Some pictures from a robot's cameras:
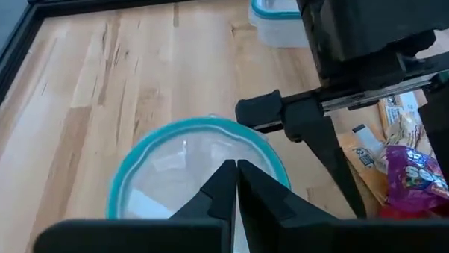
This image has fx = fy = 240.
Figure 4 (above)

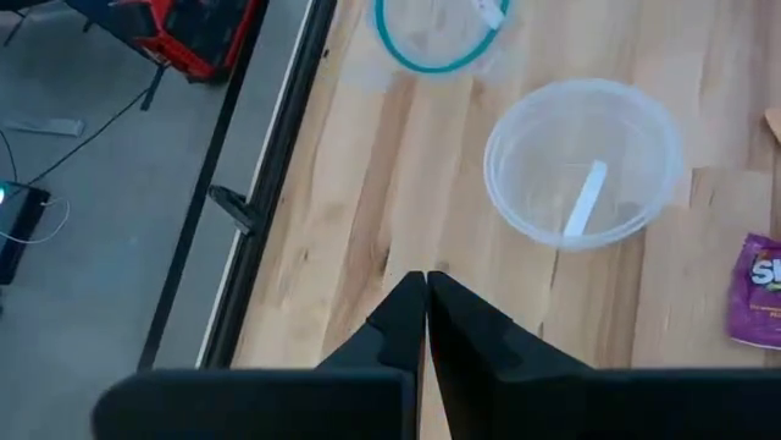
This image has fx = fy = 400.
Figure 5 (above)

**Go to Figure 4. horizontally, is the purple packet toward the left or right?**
right

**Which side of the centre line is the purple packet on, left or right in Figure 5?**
right

